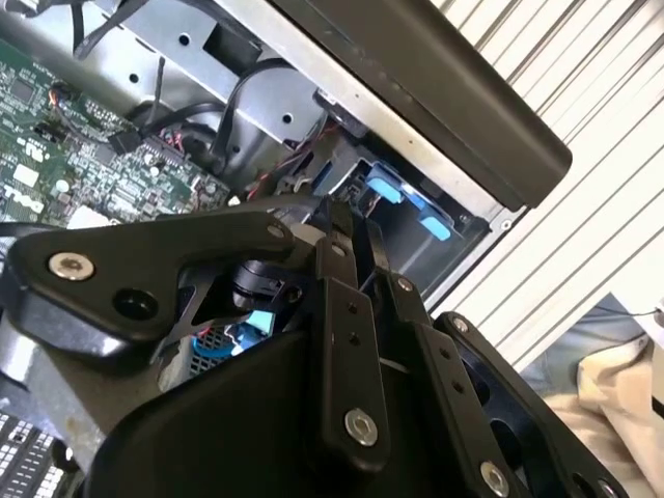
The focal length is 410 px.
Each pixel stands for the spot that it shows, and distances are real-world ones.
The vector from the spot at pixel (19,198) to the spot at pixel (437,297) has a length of 29.7 cm.
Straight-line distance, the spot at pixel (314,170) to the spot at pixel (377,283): 10.8 cm.
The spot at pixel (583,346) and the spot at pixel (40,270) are 83.0 cm apart.
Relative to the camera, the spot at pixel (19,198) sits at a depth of 29.2 cm.
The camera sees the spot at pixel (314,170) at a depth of 21.7 cm.
